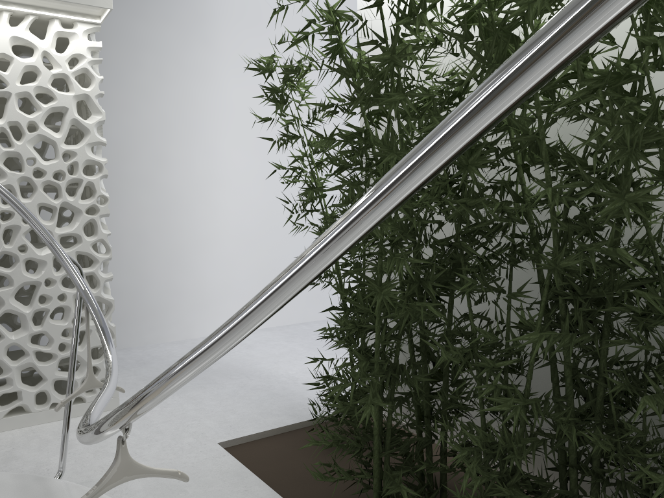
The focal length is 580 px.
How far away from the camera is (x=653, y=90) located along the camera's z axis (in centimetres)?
186

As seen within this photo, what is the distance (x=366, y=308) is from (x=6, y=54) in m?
3.41

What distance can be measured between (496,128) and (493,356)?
143 centimetres

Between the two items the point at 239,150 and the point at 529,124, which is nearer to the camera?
the point at 529,124

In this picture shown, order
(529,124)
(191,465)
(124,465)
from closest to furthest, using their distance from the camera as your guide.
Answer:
(124,465)
(529,124)
(191,465)

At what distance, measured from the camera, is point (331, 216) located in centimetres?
379

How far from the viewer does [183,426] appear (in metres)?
4.32

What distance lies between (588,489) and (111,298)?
3.67 m

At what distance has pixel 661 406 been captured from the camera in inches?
78.8

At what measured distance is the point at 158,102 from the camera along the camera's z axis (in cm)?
709

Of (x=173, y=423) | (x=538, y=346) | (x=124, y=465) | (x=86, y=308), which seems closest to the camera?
(x=124, y=465)

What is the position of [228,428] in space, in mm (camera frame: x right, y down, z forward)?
(-766, 1328, 4259)

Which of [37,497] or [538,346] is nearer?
[538,346]

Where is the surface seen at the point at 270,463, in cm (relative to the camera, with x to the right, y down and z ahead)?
(-40, 140, 374)

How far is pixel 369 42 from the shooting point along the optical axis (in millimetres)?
2352

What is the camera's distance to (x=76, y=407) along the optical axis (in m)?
4.58

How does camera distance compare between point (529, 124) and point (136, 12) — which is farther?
point (136, 12)

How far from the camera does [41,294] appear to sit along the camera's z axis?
442 centimetres

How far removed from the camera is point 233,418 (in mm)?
4462

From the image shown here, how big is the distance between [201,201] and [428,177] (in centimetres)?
678

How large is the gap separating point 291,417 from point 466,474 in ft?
7.50

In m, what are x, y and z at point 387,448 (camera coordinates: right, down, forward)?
(0.28, 1.02, 2.94)

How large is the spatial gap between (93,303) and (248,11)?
5682 mm
